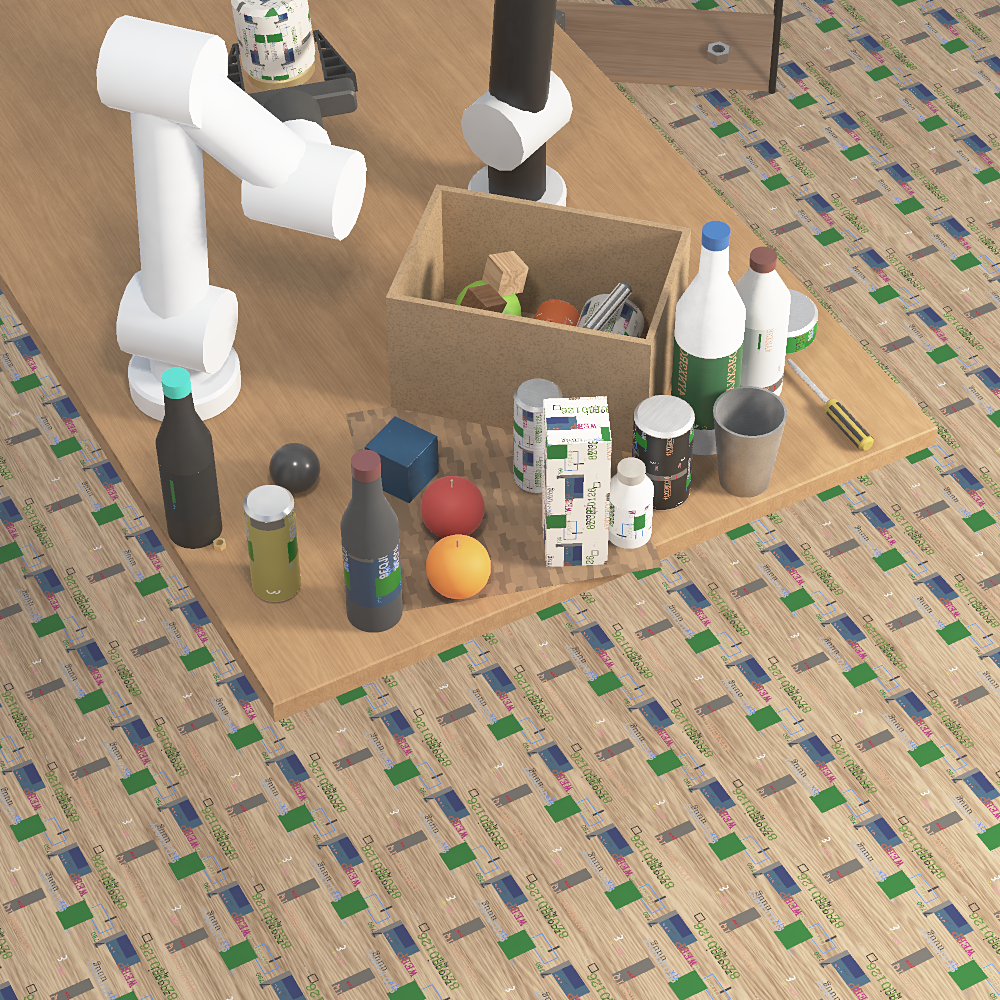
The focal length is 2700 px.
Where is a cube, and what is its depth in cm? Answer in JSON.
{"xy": [505, 273], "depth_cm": 304.2}
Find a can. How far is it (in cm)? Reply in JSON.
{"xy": [272, 543], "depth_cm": 282.1}
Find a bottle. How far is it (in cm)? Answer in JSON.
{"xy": [187, 467], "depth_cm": 285.5}
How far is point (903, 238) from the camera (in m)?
4.71
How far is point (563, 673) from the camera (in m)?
4.03
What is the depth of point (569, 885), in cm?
376.7
